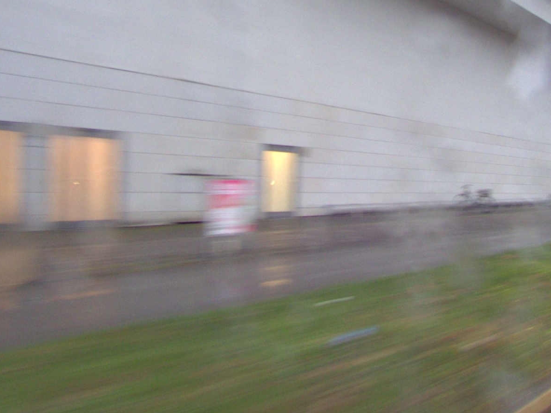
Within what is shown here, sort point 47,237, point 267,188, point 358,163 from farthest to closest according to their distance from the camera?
point 358,163, point 267,188, point 47,237

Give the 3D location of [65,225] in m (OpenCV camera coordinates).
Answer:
(-4.51, 0.38, 10.78)

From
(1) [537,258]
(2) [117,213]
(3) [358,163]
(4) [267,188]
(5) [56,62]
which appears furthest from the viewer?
(3) [358,163]

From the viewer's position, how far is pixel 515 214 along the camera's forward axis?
653 inches

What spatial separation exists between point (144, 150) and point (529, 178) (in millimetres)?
20484

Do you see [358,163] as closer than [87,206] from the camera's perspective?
No

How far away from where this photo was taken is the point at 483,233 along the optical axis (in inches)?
432

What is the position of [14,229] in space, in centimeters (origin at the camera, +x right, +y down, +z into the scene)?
(-524, 42, 1023)

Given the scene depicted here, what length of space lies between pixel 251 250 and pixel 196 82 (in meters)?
5.82

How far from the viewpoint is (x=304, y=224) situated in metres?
12.2

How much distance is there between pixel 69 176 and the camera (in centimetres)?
1076

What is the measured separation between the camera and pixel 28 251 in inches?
318

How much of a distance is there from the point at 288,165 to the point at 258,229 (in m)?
3.56

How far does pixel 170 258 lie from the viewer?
7.63m

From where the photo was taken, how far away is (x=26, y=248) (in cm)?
828

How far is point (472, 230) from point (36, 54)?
10.9 metres

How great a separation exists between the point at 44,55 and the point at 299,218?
24.4 feet

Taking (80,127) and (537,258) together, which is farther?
(80,127)

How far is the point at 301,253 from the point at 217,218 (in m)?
1.59

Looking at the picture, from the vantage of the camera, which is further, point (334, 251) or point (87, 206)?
point (87, 206)

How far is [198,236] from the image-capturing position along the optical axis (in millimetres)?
9724

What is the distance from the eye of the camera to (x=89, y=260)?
7.34 meters

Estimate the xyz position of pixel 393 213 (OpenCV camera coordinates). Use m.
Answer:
(4.18, 0.25, 15.95)
